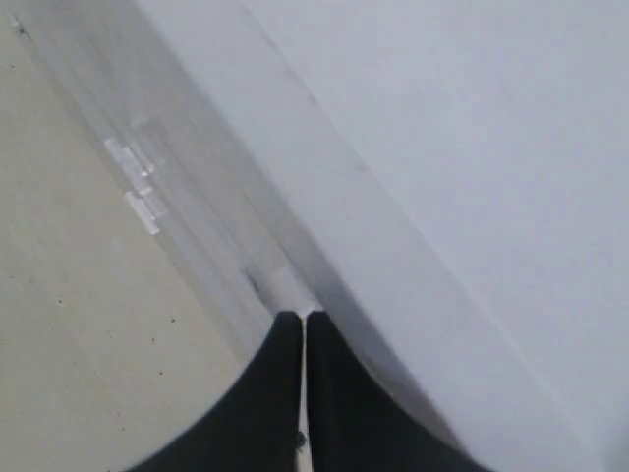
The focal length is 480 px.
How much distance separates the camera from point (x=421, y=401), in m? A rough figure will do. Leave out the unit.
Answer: 0.09
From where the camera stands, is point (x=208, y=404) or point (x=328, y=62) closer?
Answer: point (x=328, y=62)
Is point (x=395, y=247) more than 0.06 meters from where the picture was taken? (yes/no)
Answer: Yes.
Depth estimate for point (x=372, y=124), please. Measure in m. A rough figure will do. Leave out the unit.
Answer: 0.11
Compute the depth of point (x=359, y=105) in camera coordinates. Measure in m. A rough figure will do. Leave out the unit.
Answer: 0.11
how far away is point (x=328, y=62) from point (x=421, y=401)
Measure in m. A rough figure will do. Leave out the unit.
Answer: 0.07
